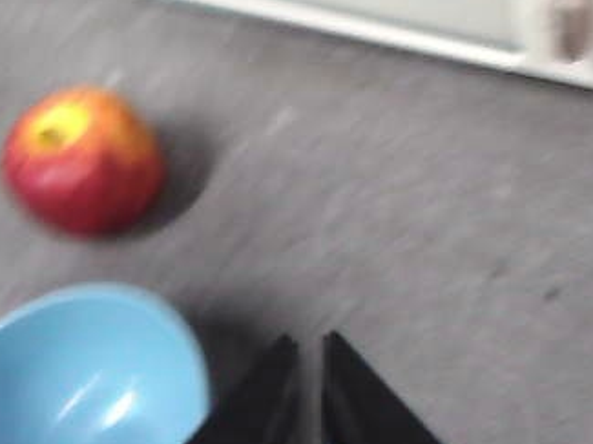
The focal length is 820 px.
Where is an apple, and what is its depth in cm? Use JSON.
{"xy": [83, 165], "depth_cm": 37.9}
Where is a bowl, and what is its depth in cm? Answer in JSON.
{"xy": [79, 393], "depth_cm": 35.5}
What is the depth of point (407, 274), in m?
0.360
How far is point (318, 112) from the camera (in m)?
0.434
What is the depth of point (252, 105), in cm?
45.1
